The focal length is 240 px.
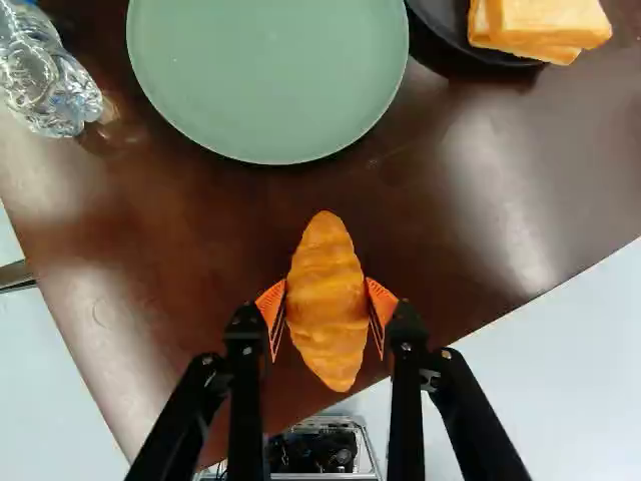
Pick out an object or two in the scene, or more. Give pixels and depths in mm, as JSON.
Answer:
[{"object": "tabletop", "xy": [171, 221], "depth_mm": 224}, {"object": "empty green plate", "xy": [267, 80], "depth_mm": 225}]

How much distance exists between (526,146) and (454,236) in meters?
0.13

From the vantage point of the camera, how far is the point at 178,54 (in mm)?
214

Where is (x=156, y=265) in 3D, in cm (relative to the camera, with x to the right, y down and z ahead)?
(-16.0, 1.2, 22.3)

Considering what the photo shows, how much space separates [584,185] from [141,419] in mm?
517

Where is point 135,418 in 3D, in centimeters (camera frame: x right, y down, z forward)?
(-18.1, 15.6, 22.2)

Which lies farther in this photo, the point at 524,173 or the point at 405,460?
the point at 524,173

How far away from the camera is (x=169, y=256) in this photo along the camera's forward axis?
224 millimetres

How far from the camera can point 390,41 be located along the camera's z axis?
228 millimetres

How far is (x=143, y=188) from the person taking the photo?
22.1 cm

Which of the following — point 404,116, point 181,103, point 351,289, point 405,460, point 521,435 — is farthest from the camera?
point 521,435

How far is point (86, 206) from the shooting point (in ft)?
0.71

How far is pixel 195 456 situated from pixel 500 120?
36.2 cm

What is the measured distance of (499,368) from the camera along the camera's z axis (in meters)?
1.01

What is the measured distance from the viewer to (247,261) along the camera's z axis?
230 millimetres

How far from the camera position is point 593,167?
262mm

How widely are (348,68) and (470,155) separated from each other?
0.496 feet

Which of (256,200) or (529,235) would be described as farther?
(529,235)
